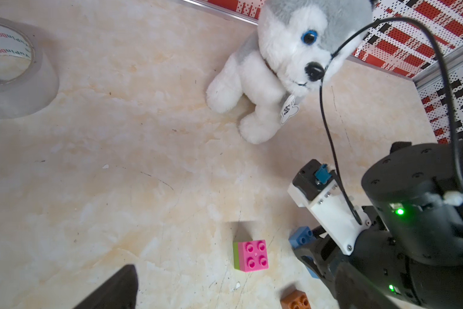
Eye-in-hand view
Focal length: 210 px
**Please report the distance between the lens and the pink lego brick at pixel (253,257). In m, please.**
0.249 m

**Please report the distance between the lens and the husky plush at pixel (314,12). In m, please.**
0.187 m

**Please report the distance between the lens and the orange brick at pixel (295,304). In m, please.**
0.264 m

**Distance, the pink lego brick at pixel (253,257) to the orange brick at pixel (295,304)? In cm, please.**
8.6 cm

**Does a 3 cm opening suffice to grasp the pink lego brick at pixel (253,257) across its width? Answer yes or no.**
no

